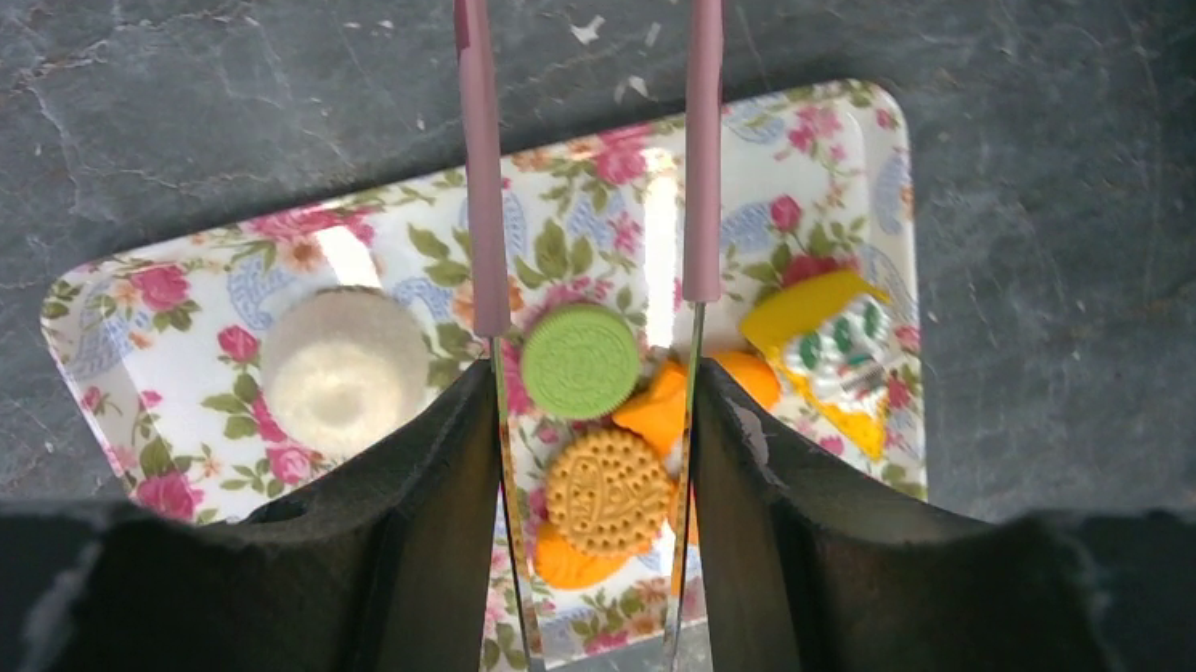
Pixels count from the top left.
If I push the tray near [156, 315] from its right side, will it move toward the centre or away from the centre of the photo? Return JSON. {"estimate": "away from the centre"}
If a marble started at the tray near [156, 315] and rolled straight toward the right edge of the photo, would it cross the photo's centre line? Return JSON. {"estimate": "yes"}
